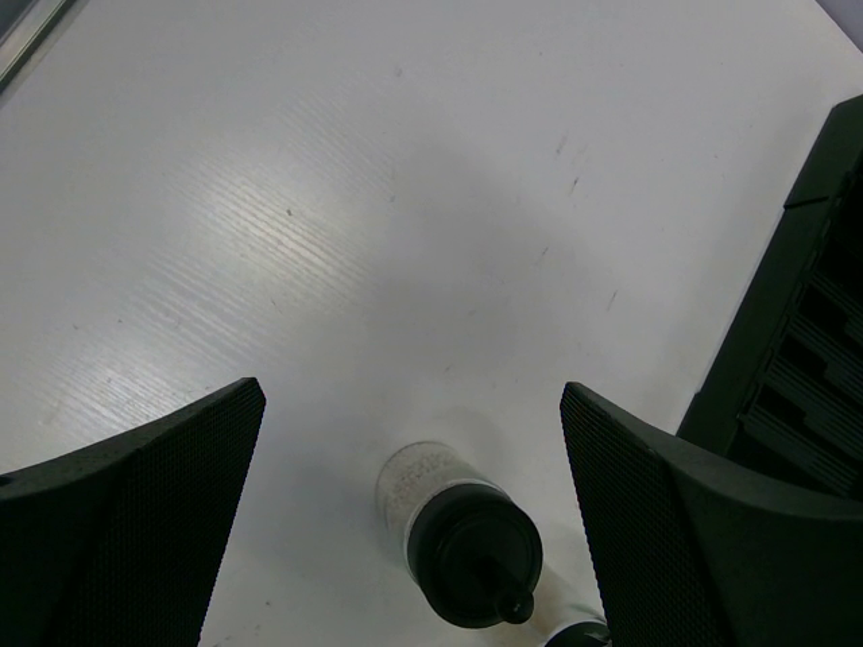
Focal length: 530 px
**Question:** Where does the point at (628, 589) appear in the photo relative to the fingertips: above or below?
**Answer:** below

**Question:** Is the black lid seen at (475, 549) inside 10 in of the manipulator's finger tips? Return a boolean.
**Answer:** true

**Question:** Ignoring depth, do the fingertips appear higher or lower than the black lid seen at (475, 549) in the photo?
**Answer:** higher

